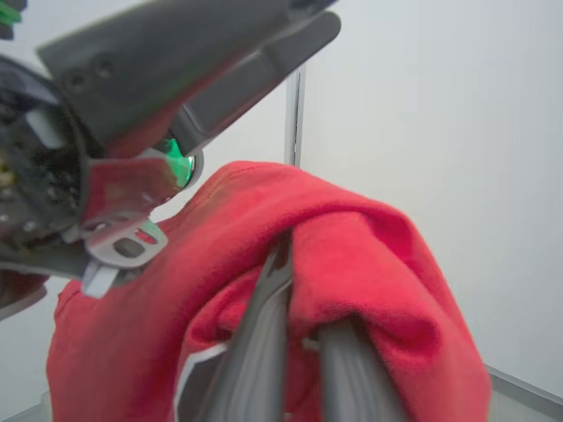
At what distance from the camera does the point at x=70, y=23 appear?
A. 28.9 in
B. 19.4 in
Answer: B. 19.4 in
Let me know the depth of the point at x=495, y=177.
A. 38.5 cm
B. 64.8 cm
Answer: B. 64.8 cm
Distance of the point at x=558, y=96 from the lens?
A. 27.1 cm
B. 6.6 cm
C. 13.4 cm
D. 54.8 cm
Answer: D. 54.8 cm
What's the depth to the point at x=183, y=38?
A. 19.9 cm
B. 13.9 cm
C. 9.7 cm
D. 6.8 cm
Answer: D. 6.8 cm
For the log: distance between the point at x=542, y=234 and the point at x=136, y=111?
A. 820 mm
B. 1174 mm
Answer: A. 820 mm
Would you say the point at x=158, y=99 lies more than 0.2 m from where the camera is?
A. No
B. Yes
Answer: A. No
